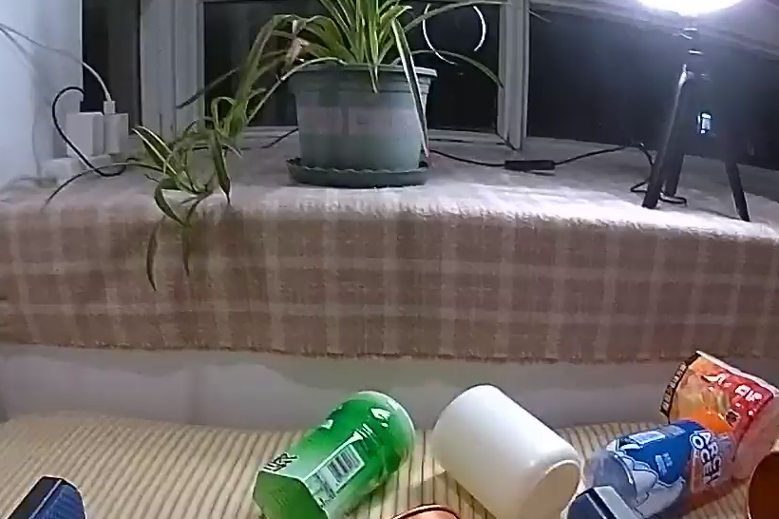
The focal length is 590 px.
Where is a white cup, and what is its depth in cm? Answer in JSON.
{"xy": [502, 470], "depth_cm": 36.2}
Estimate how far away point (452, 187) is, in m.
0.55
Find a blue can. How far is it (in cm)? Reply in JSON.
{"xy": [659, 470], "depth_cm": 34.1}
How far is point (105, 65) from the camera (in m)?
0.97
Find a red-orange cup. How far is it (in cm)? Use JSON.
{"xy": [723, 401], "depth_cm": 38.6}
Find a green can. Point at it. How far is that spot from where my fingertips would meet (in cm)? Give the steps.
Where the fingertips would meet: pixel (317, 477), depth ~ 13.1 cm
Green can: pixel (332, 475), depth ~ 36.4 cm
Ahead = object depth - fingertip depth = 36.4 - 13.1 = 23.3 cm
Right of the fingertips ~ 0.9 cm
Down from the fingertips ~ 6.1 cm
Straight-line distance = sqrt(ahead**2 + right**2 + down**2) = sqrt(23.3**2 + 0.9**2 + 6.1**2) = 24.1 cm
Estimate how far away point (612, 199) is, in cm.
52.6
